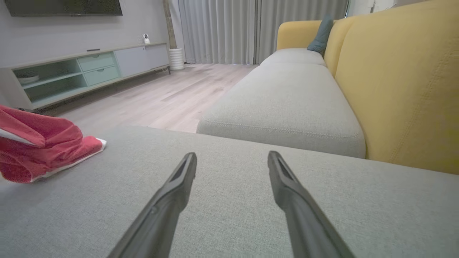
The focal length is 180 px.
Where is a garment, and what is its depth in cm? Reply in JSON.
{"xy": [42, 143], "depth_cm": 31.5}
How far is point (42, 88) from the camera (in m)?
1.690
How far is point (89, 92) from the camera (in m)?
2.314
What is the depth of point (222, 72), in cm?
303.2
